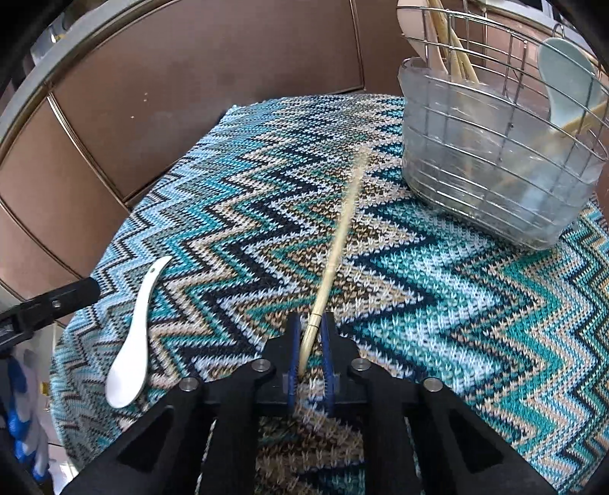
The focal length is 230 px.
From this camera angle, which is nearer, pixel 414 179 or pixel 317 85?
pixel 414 179

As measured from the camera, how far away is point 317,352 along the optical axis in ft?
0.377

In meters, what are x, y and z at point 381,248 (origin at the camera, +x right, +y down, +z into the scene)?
(0.044, -0.006, 0.140)

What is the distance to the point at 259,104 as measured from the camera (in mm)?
324

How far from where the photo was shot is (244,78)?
308 mm

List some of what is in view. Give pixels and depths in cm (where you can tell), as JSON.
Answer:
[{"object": "pale blue spoon", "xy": [567, 76]}, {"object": "bamboo chopstick", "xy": [339, 248], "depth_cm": 14.3}, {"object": "wire utensil basket", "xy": [495, 152]}]

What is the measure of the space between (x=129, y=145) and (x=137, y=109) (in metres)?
0.068

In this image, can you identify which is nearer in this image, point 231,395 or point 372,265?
point 231,395

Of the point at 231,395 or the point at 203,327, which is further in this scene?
the point at 203,327

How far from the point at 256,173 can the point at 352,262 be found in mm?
135

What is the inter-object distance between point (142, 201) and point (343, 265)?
0.271 meters

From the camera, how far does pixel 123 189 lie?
0.332 metres

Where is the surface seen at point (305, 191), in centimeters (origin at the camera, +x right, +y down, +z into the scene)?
(-0.4, -5.4, 18.1)

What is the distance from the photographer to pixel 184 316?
0.142 m

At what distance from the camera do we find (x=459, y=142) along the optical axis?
0.097 m

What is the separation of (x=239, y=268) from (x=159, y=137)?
0.349 m

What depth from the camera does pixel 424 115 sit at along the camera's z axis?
0.102 meters

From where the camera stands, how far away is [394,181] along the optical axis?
168mm
